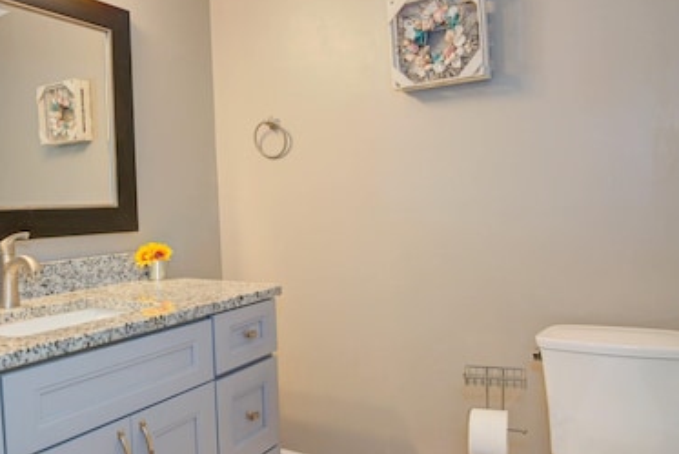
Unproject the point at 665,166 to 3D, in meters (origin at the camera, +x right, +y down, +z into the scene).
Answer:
(0.94, -0.18, 1.71)

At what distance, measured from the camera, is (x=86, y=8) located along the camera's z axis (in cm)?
180

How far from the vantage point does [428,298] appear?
2.04 meters

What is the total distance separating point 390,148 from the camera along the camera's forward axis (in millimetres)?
2071

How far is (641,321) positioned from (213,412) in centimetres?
129

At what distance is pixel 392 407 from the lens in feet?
7.02

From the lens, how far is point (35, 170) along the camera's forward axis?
1.66 metres

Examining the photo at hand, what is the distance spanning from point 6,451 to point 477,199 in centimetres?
154

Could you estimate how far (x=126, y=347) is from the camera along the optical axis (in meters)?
1.27

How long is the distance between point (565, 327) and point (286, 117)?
4.17ft

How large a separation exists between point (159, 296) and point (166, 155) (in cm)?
70

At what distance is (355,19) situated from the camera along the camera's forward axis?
210 cm

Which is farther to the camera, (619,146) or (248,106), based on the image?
(248,106)

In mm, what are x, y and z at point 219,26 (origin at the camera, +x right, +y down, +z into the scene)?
(-533, -881, 2370)

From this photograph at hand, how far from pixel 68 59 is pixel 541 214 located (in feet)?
5.41

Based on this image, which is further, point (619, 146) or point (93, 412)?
point (619, 146)

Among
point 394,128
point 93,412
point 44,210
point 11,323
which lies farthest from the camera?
point 394,128

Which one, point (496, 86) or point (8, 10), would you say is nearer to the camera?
point (8, 10)

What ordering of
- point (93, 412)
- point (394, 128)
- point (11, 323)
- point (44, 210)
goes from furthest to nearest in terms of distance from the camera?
point (394, 128)
point (44, 210)
point (11, 323)
point (93, 412)

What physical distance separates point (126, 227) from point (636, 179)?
1677 millimetres

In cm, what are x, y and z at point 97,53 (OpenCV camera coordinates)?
(-85, -61, 186)

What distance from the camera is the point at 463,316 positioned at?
2.00m

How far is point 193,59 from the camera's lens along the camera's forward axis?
229 centimetres
